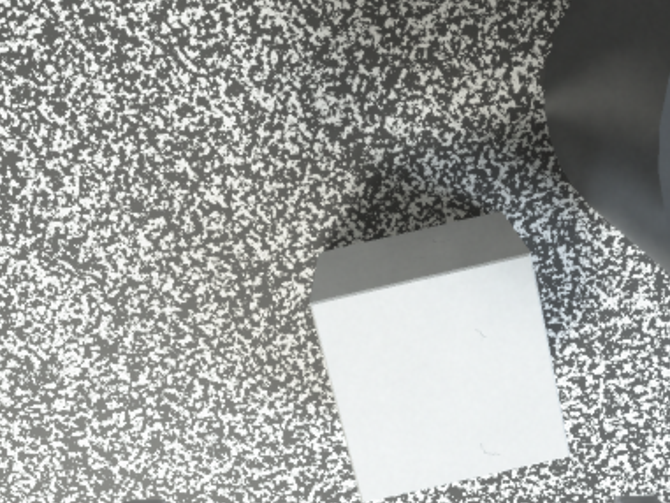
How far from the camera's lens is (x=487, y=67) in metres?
0.23

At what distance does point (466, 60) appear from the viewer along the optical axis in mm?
231

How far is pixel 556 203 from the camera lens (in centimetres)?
23.8

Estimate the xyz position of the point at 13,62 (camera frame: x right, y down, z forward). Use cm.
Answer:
(-7.1, -4.2, 23.5)

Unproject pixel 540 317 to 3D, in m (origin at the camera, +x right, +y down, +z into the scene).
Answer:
(0.041, 0.013, 0.198)

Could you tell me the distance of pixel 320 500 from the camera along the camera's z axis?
25.7 centimetres

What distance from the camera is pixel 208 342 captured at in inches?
9.76

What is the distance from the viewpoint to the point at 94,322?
0.813 feet

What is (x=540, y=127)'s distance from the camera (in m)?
0.23

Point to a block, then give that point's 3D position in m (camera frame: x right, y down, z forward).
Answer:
[438, 356], at (0.021, 0.021, 0.201)

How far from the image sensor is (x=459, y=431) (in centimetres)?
20.4
